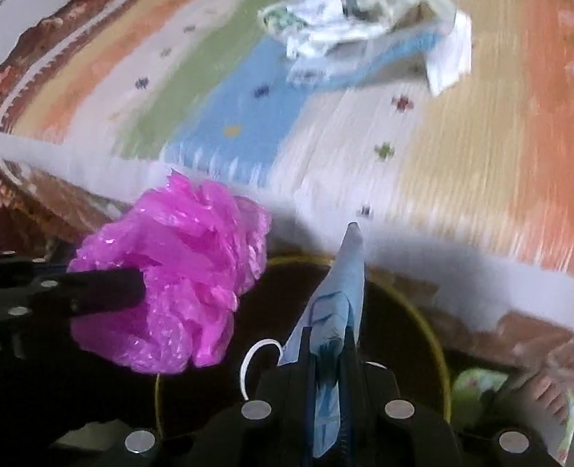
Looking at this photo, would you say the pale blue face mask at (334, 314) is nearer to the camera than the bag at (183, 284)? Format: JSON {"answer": true}
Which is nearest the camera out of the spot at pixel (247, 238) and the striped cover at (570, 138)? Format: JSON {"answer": "spot at pixel (247, 238)"}
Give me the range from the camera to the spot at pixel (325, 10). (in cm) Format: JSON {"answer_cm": 35.9}
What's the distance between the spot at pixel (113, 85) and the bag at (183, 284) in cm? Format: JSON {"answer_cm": 42.8}
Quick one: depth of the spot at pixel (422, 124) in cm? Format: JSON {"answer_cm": 29.2}
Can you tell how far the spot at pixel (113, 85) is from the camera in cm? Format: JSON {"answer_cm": 45.7}
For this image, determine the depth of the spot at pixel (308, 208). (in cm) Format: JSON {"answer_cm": 29.9}
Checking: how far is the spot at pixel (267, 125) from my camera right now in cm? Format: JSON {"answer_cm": 33.6}
